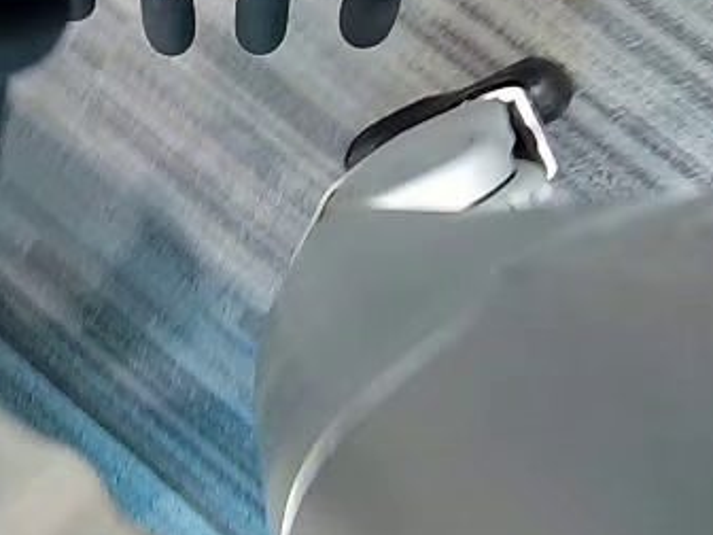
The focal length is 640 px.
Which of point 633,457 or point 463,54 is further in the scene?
point 463,54

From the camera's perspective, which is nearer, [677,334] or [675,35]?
[677,334]

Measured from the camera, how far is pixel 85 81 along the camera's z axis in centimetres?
55.9

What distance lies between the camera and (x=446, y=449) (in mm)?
156

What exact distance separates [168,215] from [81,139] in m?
0.116

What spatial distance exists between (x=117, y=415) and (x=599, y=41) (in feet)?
1.833

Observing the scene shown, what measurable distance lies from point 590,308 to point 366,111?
1.380 feet

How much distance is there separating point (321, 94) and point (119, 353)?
1.071ft

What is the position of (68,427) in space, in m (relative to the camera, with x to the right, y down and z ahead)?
(-0.303, 0.173, 0.655)

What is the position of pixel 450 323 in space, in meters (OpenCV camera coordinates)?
(0.024, 0.014, 0.183)

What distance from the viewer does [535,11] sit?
0.539 m

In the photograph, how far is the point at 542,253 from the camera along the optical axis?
18.7 centimetres

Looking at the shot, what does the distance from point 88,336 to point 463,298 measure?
0.533m

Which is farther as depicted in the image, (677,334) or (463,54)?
(463,54)

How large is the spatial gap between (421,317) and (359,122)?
39.6 centimetres

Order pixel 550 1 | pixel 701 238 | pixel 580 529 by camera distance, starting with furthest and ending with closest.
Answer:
pixel 550 1 → pixel 701 238 → pixel 580 529

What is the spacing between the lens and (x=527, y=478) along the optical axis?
14.3 centimetres

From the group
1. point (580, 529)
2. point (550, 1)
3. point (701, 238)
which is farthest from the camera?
point (550, 1)

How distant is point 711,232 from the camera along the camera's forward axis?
171 mm

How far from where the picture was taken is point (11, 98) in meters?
0.568

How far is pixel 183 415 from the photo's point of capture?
0.645m

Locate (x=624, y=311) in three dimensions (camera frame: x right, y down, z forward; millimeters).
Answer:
(58, 9, 161)

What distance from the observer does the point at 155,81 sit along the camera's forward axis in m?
0.556
